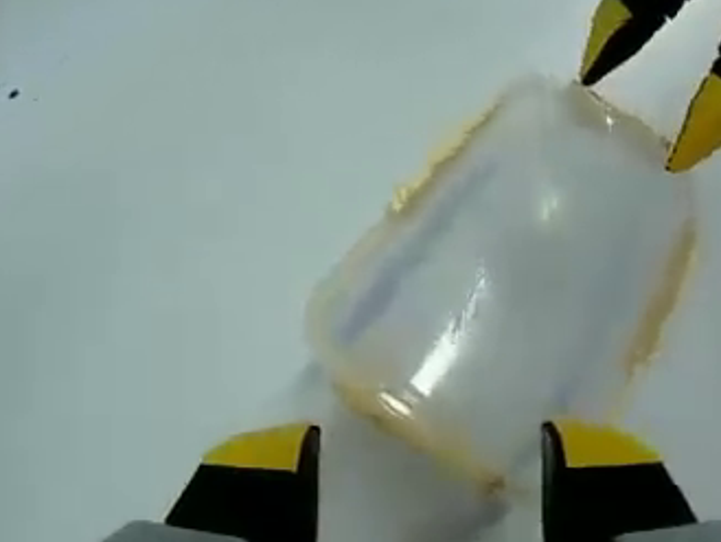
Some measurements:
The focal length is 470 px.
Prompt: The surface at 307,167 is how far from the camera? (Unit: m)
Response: 0.261 metres

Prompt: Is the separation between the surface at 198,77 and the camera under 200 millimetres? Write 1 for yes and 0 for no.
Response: 0

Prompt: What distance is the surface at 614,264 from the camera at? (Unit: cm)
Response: 23.1 centimetres

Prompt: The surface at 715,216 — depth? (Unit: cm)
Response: 24.2 centimetres

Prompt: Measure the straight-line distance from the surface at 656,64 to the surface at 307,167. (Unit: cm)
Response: 30.3 centimetres

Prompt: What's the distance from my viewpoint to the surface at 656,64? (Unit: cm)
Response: 30.6 centimetres

